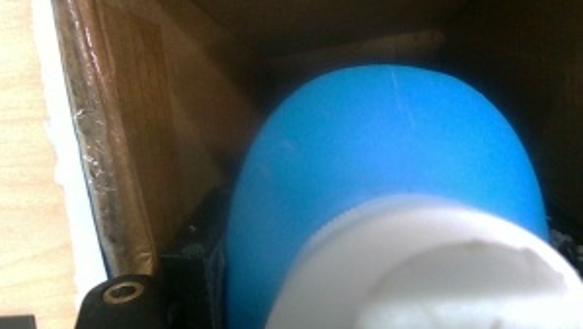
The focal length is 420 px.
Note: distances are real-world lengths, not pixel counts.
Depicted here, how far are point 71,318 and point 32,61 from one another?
160 mm

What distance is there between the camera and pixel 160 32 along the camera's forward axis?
3.86 inches

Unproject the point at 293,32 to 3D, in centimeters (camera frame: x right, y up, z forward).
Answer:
(0.1, 5.2, 16.9)

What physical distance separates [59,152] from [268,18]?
0.18 meters

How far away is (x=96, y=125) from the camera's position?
0.08 metres

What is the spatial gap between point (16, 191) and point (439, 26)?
0.27 meters

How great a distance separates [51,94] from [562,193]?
0.27 meters

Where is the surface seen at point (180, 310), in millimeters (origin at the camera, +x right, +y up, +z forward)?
(-20, -27, 77)

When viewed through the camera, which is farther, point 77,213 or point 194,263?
point 77,213

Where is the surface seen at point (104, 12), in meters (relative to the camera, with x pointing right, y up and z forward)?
(-0.032, 0.026, 0.078)

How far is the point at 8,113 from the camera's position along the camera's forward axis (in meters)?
0.27

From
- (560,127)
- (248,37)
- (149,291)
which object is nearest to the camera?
(149,291)

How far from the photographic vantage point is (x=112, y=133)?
7.7 cm

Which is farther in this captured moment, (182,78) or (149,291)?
(182,78)

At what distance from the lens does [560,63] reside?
0.10 m

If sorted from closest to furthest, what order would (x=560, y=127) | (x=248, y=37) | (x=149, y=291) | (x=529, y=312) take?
(x=529, y=312), (x=149, y=291), (x=560, y=127), (x=248, y=37)

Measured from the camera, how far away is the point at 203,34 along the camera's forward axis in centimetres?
12.6

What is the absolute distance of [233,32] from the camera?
5.98 inches

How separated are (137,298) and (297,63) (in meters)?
0.16

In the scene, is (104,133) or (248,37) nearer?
(104,133)

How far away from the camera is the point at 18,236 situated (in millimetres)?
279

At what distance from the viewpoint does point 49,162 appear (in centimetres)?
26.9

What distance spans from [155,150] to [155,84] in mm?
14
